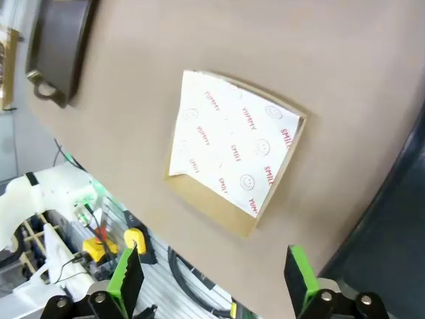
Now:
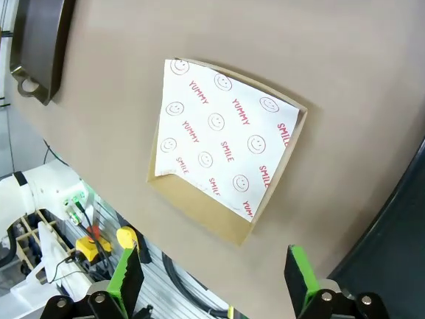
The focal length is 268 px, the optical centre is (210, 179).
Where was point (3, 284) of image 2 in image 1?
[3, 286]
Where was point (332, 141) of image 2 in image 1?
[328, 144]
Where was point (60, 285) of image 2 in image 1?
[64, 286]
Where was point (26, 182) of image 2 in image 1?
[37, 182]
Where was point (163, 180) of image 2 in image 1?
[176, 179]
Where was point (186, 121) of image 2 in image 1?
[200, 126]
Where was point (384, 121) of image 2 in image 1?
[373, 127]
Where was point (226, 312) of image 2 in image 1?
[229, 311]
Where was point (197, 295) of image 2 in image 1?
[201, 296]
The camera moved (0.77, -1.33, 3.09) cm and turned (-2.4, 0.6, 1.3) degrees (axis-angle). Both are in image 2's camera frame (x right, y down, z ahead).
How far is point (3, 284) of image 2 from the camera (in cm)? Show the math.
Same point in image 1: (3, 286)
Lens distortion: too large to triangulate
Estimated depth ≈ 349.6 cm
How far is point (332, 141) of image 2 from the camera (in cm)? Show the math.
Same point in image 1: (328, 144)
Lens distortion: too large to triangulate
Estimated depth ≈ 20.0 cm
